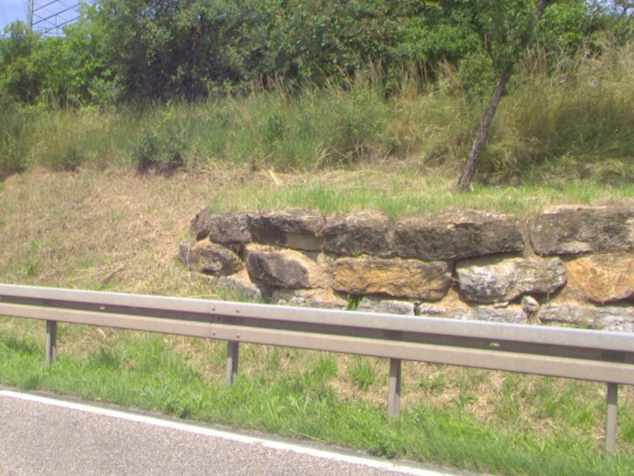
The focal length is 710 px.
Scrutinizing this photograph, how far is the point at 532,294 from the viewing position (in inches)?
278

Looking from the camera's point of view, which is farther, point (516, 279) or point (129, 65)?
point (129, 65)

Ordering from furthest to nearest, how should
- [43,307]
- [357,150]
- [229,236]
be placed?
[357,150] → [229,236] → [43,307]

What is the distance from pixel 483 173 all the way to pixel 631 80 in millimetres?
3163

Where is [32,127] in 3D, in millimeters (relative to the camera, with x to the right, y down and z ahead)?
(-5872, -2196, 13804)

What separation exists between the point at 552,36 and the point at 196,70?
19.8 feet

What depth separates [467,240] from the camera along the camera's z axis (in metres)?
7.03

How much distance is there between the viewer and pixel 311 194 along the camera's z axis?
8.97 metres

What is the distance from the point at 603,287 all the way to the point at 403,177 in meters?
3.64

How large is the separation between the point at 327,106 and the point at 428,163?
7.44 ft

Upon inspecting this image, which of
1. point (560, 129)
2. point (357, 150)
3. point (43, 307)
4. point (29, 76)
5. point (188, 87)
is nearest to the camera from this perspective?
point (43, 307)

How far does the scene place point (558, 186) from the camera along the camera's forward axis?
29.1 feet

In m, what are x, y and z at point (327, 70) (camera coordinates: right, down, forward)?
(0.16, -2.71, 12.09)

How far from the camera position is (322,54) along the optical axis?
12.1 metres

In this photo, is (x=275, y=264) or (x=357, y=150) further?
(x=357, y=150)

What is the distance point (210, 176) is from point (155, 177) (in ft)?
3.39

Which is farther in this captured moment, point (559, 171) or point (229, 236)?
point (559, 171)

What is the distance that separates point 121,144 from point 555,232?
305 inches

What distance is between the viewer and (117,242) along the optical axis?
33.2 feet

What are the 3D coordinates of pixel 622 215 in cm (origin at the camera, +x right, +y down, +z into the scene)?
(263, -20, 693)

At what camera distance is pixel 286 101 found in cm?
1244

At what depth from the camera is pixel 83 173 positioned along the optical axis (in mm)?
12288

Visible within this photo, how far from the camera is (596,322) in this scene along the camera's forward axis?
22.7 ft
